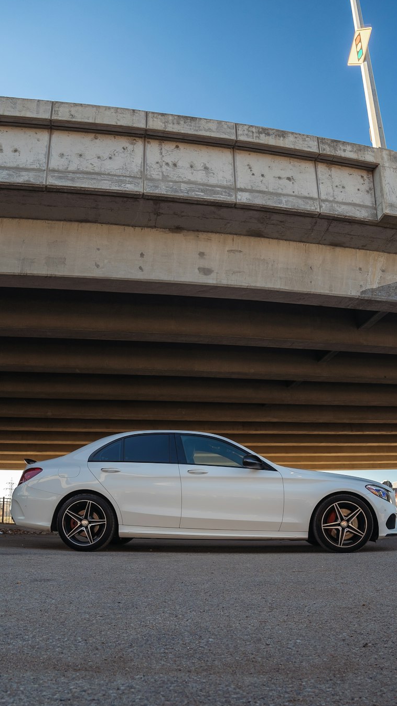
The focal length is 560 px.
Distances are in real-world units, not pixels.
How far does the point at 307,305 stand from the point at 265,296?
135 cm

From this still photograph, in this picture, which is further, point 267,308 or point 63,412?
point 63,412

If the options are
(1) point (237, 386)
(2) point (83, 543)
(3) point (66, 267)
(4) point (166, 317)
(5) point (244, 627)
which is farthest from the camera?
(1) point (237, 386)

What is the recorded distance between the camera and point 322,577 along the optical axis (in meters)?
4.50

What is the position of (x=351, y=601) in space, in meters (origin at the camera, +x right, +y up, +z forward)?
(0.99, -1.61, 3.52)

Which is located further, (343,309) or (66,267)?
(343,309)

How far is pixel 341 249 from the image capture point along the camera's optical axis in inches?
400

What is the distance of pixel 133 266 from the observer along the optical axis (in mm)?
9357

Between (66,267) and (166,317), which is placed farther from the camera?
(166,317)

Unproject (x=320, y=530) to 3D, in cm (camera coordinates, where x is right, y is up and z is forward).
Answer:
(150, -219, 675)

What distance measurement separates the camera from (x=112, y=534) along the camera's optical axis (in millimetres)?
6780

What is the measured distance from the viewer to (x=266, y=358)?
517 inches

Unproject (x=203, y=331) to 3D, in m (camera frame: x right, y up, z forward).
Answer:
(0.10, 0.41, 10.95)

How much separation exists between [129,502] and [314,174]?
614 centimetres

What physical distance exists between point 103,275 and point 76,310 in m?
1.84

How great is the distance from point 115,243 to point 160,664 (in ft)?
25.8

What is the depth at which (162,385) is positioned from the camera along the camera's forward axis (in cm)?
1508

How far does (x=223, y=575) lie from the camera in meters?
4.62

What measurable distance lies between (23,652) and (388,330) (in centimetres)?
1056

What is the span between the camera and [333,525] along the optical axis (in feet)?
22.3

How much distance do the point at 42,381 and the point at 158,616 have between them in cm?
1236

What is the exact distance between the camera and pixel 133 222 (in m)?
9.50

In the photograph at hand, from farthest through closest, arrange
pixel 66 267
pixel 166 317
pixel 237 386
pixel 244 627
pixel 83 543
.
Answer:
1. pixel 237 386
2. pixel 166 317
3. pixel 66 267
4. pixel 83 543
5. pixel 244 627
